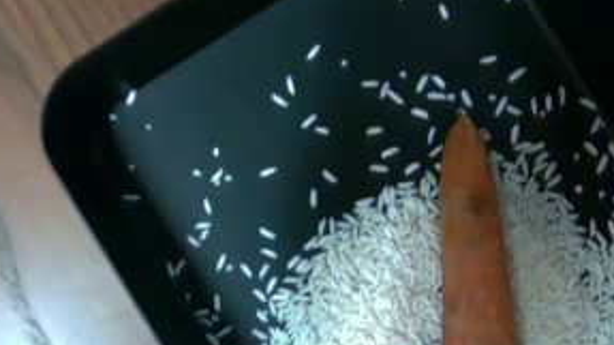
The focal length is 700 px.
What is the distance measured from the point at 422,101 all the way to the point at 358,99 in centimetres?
2.3

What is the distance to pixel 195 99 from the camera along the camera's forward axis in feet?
0.859

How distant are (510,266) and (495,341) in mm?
35

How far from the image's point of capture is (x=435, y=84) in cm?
27.1

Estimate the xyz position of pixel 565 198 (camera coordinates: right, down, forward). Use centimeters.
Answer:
(9.2, 1.0, 27.3)

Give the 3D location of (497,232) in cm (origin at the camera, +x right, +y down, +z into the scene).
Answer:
(6.4, 2.1, 25.3)

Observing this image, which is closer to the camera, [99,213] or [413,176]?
[99,213]

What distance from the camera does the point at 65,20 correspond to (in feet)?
0.854

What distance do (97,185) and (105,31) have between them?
0.059m

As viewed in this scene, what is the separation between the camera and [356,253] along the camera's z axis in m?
0.263

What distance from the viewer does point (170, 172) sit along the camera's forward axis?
0.853ft

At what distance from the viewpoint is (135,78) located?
0.834 feet

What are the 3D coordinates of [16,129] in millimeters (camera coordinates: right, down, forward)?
(-112, -17, 257)

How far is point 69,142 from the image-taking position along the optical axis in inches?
9.50

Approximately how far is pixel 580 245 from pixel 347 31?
0.378 ft

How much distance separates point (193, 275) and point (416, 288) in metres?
0.082

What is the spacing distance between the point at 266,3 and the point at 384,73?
0.050 m

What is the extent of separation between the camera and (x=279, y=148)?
0.866 feet

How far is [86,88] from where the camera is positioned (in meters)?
0.240
